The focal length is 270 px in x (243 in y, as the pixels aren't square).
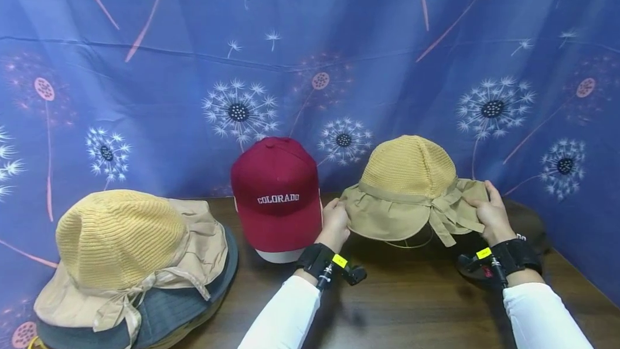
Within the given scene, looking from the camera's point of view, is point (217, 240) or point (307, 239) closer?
point (307, 239)

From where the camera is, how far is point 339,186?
2.704ft

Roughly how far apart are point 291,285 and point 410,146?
0.347 meters

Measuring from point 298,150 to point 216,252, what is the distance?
286mm

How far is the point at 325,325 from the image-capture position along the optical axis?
0.462 m

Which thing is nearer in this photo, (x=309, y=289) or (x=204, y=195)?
(x=309, y=289)

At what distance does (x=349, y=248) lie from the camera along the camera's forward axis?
0.617 meters

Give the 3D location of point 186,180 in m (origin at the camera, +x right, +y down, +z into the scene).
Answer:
(-0.353, 0.020, 0.783)

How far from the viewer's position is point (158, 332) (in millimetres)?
406

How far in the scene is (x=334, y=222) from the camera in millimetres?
499

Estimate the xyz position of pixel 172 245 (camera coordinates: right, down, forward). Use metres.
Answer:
(-0.240, 0.137, 0.478)

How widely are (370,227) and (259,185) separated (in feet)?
0.755

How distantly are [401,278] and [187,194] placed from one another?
624 millimetres

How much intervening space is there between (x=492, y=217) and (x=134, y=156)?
0.850 meters

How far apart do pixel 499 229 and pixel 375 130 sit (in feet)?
1.220

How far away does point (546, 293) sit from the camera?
36.1 centimetres

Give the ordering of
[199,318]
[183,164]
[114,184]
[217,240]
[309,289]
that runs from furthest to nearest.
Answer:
[183,164] → [114,184] → [217,240] → [199,318] → [309,289]

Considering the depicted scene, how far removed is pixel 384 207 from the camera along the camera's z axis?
50.9 cm

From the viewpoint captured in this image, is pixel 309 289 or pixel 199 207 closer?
pixel 309 289

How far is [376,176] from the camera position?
53.7cm

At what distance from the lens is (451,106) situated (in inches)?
27.34

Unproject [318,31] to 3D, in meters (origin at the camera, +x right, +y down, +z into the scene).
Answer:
(0.018, -0.322, 0.563)

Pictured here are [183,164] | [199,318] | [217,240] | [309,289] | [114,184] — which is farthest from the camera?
[183,164]
